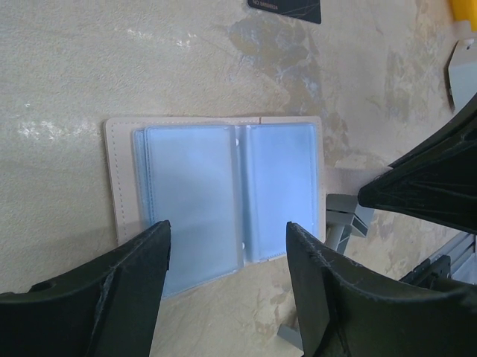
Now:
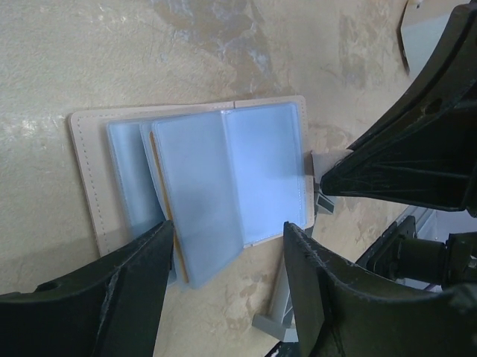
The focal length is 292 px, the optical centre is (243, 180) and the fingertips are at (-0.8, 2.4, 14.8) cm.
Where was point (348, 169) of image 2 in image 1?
[386, 184]
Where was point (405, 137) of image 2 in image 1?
[443, 160]
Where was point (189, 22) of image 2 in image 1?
[255, 50]
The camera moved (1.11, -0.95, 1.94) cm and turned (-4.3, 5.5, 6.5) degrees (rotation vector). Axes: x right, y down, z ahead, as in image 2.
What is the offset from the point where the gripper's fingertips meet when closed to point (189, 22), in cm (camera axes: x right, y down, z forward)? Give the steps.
Match in image 1: (255, 50)
Lens distortion: small
Corrected for the turn = (255, 50) rotated by (4.3, -5.5, -6.5) degrees = (210, 23)
Shift in x = 210 - 189 = 21 px
Pixels from centre = 210 - 243 = -33 px
Depth = (focal length * move right - pixels from centre * move ahead) / shift = (292 * 1.11 - (-33) * 1.94) / 21 = (324.12 - (-64.02)) / 21 = 388.14 / 21 = 18.5 cm
Right of the camera ≈ -3.4 cm
Down from the camera ≈ -10.2 cm
Offset = (right, down, depth) - fingertips = (-3.4, -10.2, 18.5) - (-0.8, 2.4, 14.8) = (-2.6, -12.6, 3.7) cm
Would closing now pinch that exact spot? no
